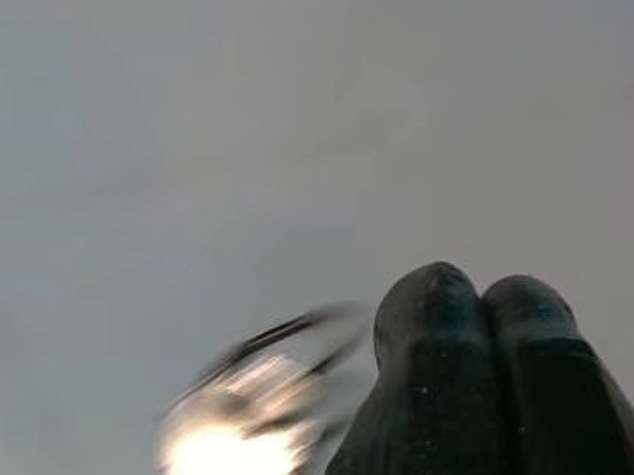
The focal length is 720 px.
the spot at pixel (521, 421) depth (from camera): 0.064 metres
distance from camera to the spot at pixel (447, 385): 0.067 metres
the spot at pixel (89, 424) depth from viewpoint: 0.123 metres
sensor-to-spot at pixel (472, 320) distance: 0.080 metres
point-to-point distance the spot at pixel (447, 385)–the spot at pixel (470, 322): 0.014 metres
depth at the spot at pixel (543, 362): 0.069 metres
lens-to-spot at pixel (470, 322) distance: 0.079 metres
